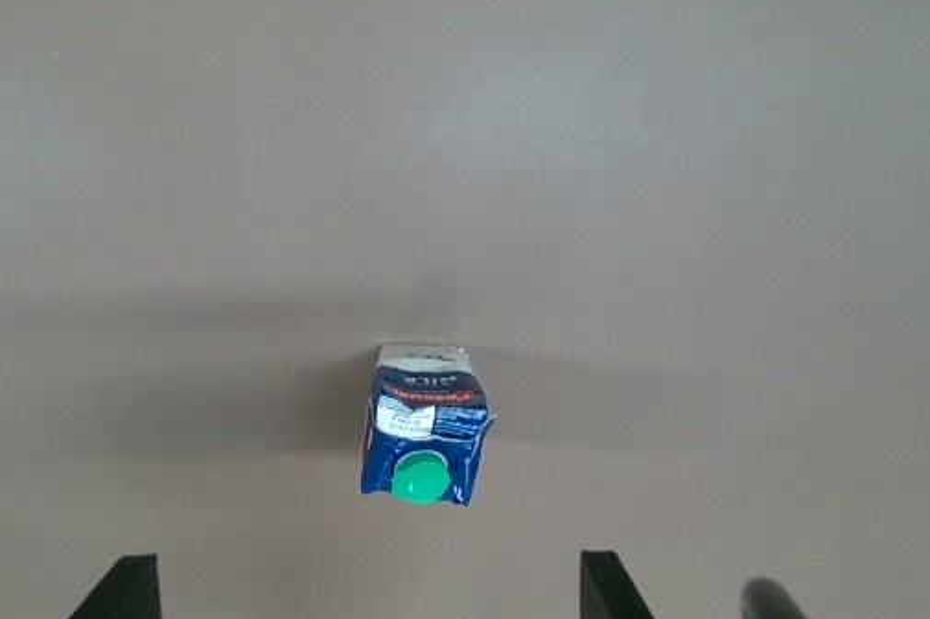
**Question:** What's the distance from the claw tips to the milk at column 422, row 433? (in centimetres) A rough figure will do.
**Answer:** 26 cm

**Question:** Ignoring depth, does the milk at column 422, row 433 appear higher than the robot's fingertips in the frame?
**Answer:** yes

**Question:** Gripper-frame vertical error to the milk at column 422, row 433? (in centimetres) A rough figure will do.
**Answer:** 5 cm down

